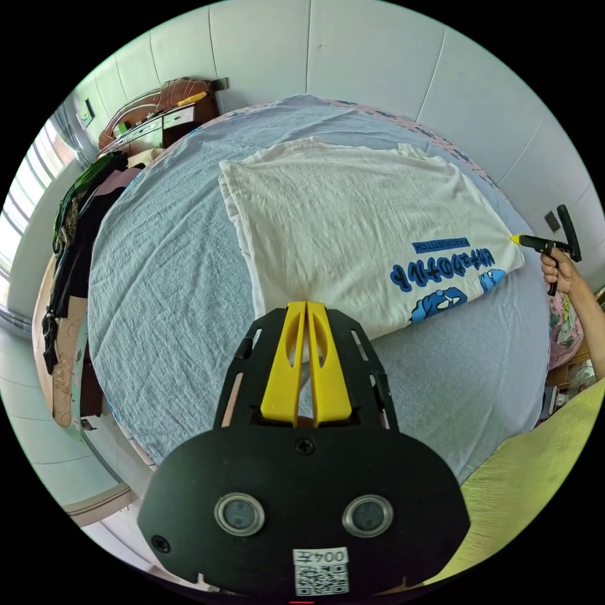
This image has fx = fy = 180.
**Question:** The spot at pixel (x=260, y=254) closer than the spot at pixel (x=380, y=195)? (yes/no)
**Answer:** Yes.

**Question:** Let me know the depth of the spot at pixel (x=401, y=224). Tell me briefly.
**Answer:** 20.2 cm.

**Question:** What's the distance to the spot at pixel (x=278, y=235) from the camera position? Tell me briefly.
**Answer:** Approximately 18.9 cm.

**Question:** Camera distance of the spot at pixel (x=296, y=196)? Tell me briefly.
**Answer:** The depth is 20.8 cm.

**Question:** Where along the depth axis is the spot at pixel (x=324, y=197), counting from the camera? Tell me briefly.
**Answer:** It's about 20.9 cm away.

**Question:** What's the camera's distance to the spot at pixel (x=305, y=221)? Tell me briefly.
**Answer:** About 19.7 cm.

